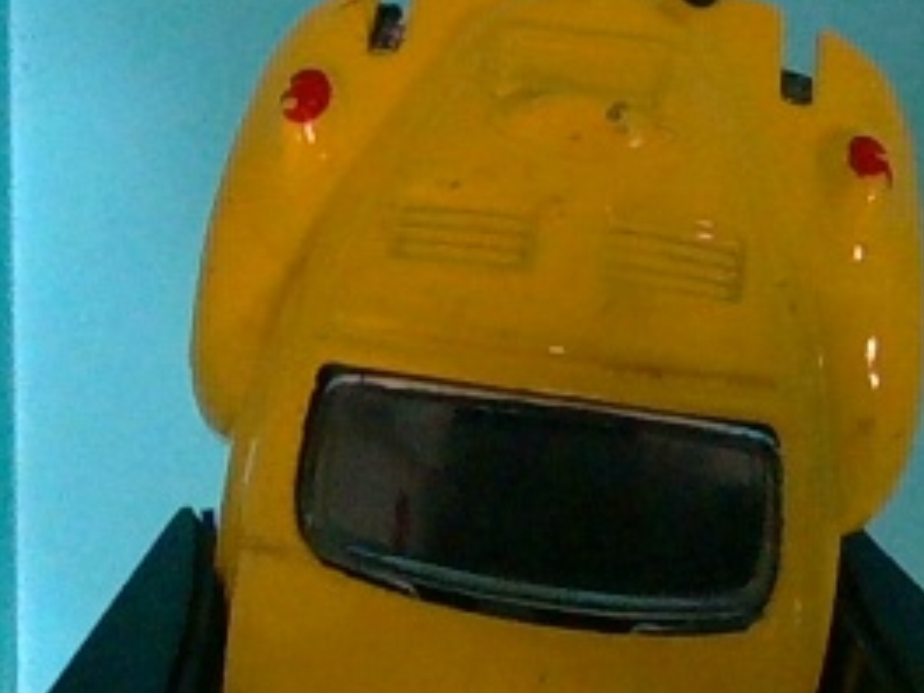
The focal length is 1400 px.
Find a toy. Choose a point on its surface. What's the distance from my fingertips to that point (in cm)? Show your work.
Where the fingertips would meet: pixel (474, 521), depth ≈ 10.2 cm
Toy: pixel (558, 337), depth ≈ 7.6 cm
Ahead = object depth - fingertip depth = 7.6 - 10.2 = -2.6 cm
Right of the fingertips ≈ 0.2 cm
Down from the fingertips ≈ -1.5 cm
Total distance = √(ahead² + right² + down²) = √((-2.6)² + 0.2² + (-1.5)²) = 3.0 cm
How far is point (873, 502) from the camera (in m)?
0.082
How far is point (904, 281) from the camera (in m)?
0.081
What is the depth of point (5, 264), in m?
0.189
